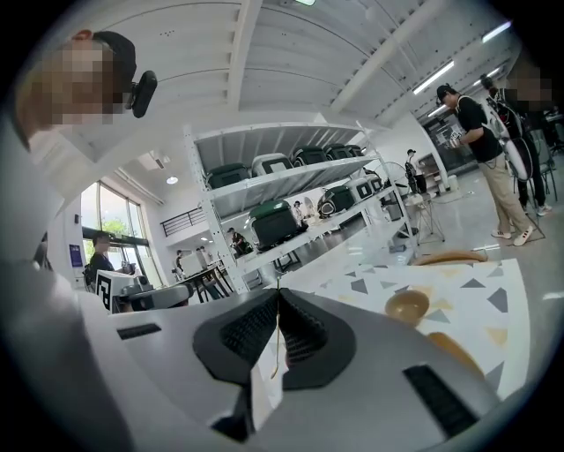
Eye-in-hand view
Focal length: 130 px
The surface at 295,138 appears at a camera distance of 116.8 centimetres.
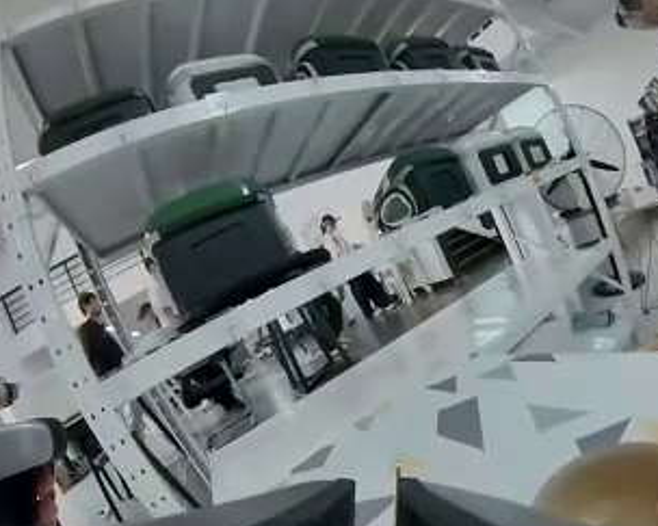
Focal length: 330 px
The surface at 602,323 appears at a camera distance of 129.2 centimetres.
